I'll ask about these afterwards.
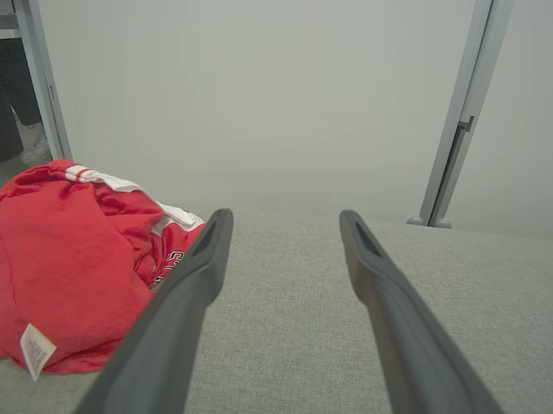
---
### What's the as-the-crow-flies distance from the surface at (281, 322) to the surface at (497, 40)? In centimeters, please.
Estimated: 68 centimetres.

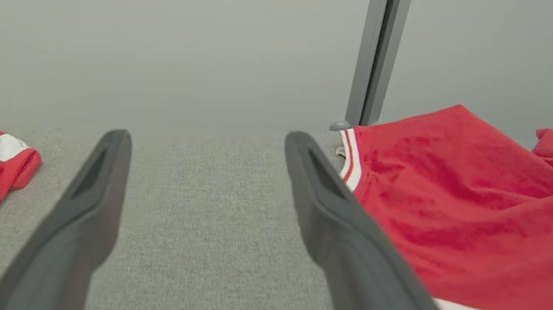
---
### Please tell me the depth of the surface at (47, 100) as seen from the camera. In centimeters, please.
69 centimetres.

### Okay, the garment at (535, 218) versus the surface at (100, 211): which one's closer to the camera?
It looks like the surface at (100, 211) is nearer.

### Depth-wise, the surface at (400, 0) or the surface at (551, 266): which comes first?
the surface at (551, 266)

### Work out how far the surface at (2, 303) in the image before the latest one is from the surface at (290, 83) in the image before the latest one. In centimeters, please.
59 centimetres

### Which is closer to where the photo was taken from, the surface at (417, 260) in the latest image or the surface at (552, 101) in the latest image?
Going with the surface at (417, 260) in the latest image.

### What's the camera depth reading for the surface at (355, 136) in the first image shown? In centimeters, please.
About 65 centimetres.

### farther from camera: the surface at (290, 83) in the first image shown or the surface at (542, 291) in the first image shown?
It would be the surface at (290, 83) in the first image shown.

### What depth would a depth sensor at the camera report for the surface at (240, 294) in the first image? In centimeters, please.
About 29 centimetres.

